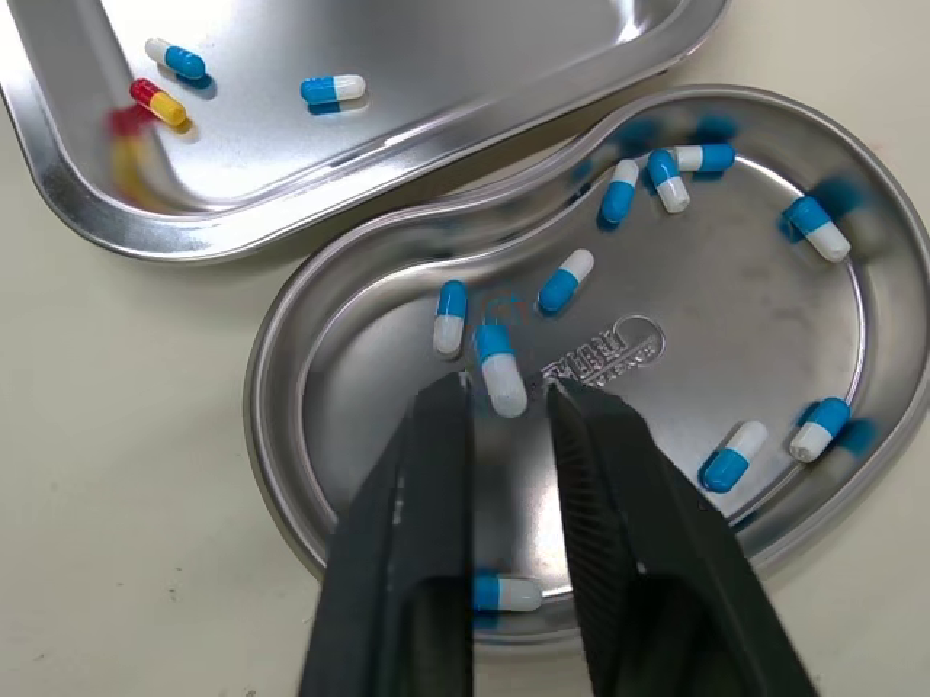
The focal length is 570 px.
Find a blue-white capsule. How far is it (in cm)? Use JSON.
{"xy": [573, 272], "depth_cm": 15.8}
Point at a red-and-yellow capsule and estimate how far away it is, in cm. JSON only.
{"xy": [147, 93], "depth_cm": 16.9}
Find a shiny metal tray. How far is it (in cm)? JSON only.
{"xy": [462, 73], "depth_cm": 18.0}
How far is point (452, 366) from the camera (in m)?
0.154
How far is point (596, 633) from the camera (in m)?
0.073
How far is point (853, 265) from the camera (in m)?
0.162
